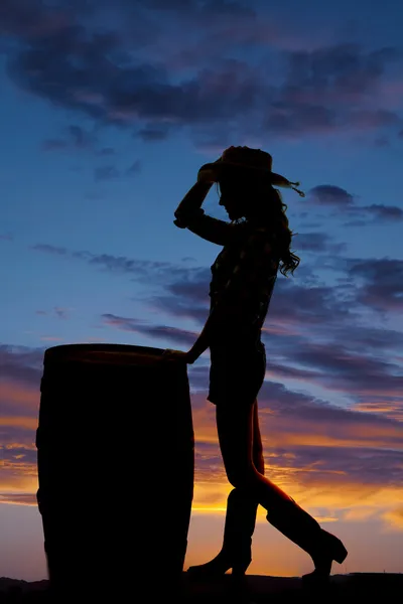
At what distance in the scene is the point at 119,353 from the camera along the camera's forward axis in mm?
5852

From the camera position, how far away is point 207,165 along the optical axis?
6195 mm

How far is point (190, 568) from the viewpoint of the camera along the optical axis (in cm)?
621

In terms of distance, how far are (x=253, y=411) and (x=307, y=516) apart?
31.3 inches

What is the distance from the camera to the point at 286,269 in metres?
6.30

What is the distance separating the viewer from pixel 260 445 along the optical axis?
6367mm

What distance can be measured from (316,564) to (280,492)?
1.83 feet

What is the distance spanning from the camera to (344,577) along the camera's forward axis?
6.57 metres

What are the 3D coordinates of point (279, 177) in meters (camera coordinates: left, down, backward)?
(-0.54, -0.86, -6.27)

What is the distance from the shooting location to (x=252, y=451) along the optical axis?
616 cm

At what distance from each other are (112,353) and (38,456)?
0.80 metres

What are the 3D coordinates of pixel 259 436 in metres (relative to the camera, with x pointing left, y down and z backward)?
(-0.41, 0.94, -6.37)

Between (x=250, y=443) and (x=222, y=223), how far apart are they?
5.00ft

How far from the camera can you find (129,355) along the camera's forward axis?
5.84 meters

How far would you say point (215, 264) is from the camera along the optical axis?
607cm

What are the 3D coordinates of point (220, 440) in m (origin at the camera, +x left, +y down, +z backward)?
(-0.12, 0.92, -6.02)
